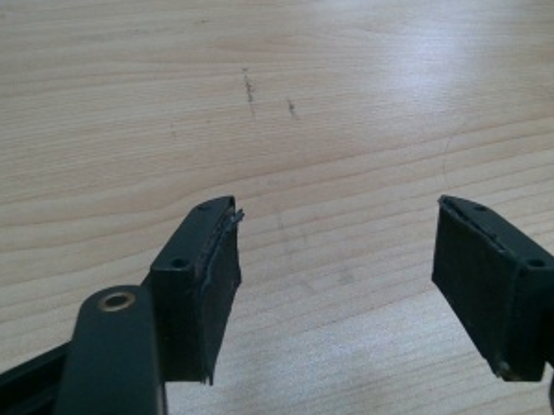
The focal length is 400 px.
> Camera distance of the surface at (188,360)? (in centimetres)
About 7.7 centimetres
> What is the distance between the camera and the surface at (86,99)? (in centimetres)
About 21.9 centimetres
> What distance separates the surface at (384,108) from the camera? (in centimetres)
About 21.4 centimetres
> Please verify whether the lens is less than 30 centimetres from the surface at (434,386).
Yes
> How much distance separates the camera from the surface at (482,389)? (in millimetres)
About 136 millimetres
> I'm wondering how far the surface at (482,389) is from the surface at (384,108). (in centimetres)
About 14.1 centimetres
